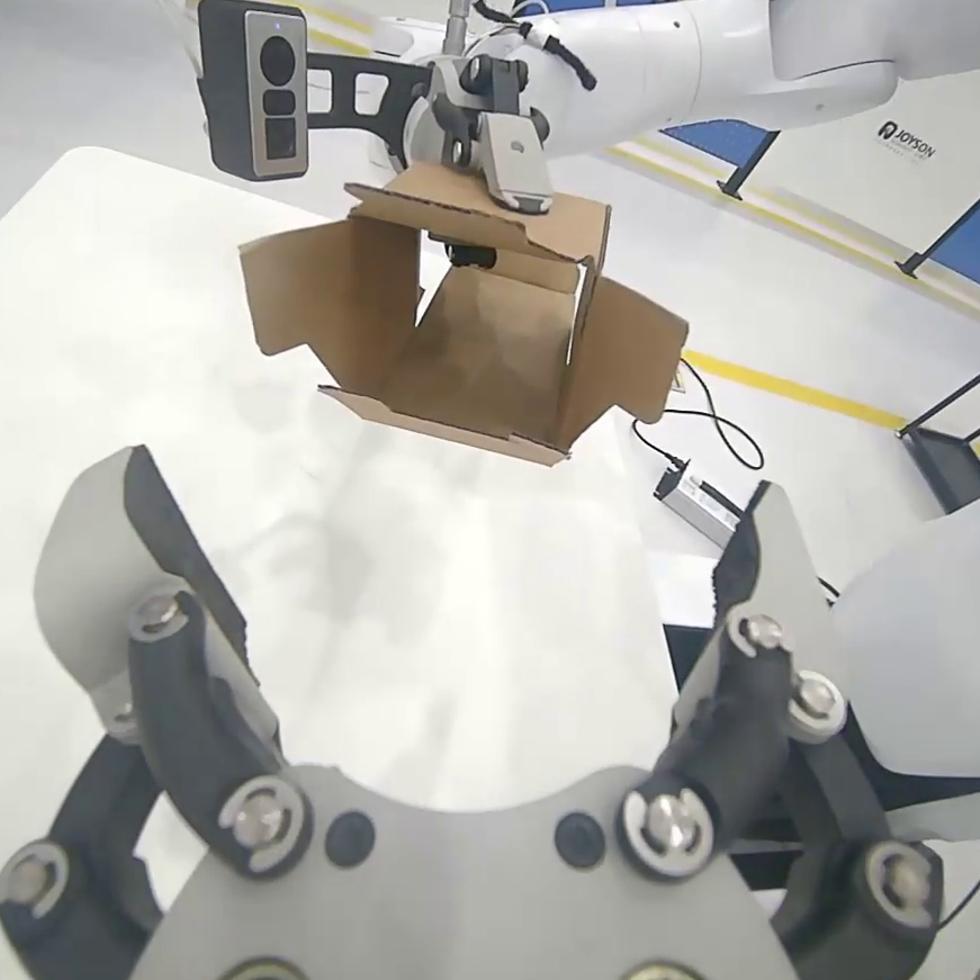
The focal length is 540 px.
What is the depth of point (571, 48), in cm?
30.9
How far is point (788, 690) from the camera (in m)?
0.071
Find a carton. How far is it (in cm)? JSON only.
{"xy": [471, 329], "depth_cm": 25.9}
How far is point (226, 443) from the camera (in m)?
0.397
